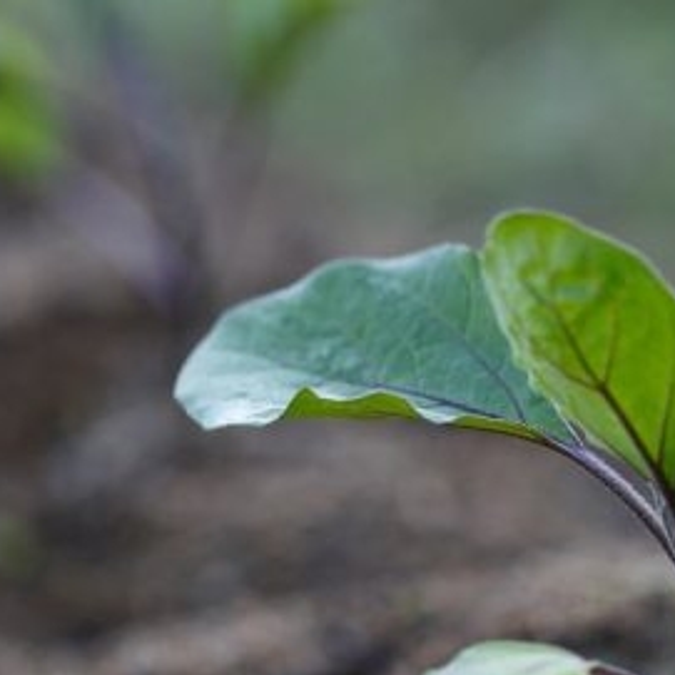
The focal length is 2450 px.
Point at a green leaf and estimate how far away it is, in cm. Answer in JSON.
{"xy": [367, 349], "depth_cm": 37.1}
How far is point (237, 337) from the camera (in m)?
0.37
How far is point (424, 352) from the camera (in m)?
0.37
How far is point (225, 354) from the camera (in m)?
0.37
